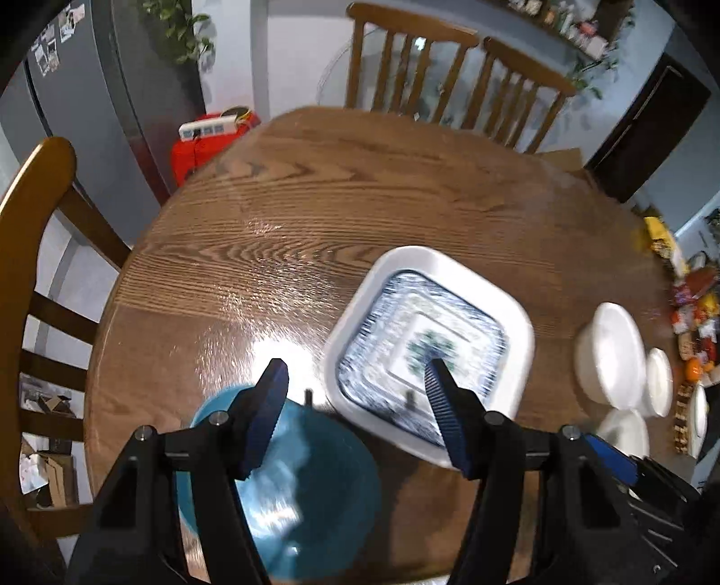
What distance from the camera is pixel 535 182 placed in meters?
0.336

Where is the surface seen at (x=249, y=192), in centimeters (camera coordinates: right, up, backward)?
(-10.8, 9.8, -24.0)

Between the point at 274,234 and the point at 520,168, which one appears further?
the point at 520,168

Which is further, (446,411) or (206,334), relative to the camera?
(206,334)

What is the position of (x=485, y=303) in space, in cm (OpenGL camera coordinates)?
(10.6, -0.8, -22.0)

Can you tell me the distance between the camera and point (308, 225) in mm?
232

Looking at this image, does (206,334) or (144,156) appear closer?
(206,334)

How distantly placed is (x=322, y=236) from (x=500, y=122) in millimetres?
1097

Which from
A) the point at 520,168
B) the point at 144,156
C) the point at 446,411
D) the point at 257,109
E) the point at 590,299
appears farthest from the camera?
the point at 257,109

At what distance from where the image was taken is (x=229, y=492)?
47mm

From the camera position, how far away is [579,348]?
223 millimetres

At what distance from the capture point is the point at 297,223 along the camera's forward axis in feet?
0.758

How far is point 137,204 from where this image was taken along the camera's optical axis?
75.7 cm

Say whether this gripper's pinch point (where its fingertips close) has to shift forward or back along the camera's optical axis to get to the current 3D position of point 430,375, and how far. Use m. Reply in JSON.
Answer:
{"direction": "back", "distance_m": 0.019}

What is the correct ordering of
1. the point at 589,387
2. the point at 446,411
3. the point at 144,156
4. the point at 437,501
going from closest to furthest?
1. the point at 446,411
2. the point at 437,501
3. the point at 589,387
4. the point at 144,156

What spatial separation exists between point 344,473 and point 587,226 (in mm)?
465

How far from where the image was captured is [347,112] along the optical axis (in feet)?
1.077

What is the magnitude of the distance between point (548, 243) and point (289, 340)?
12.22 inches

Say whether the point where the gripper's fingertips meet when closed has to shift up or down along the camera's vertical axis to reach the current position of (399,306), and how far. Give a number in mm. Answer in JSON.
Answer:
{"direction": "up", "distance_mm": 25}

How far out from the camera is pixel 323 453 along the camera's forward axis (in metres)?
0.147

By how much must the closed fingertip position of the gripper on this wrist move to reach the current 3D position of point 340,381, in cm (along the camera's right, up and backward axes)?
(-1.4, -2.4, -4.8)

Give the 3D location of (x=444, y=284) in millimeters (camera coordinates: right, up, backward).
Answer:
(68, 8, -220)

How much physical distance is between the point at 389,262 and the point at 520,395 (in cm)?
15.8

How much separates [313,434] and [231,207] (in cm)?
20.6

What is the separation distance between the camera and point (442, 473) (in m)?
0.161

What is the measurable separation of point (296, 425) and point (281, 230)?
0.156 m

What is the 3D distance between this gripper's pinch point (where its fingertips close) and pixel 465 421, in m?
0.063
